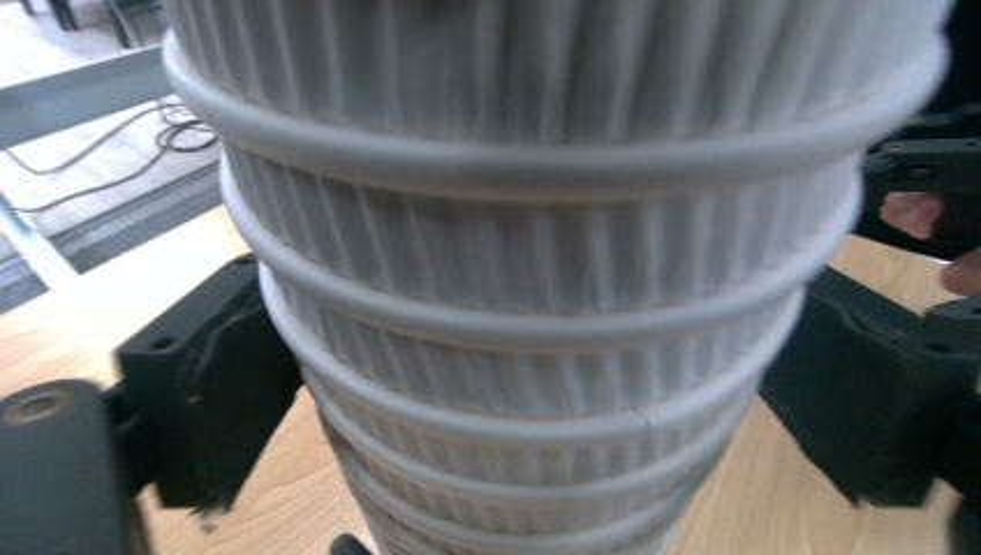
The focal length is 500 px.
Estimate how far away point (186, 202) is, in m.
1.545
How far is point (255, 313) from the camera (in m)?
0.076
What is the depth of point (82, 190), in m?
1.577
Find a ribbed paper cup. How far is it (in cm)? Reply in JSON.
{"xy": [535, 72], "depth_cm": 3.1}
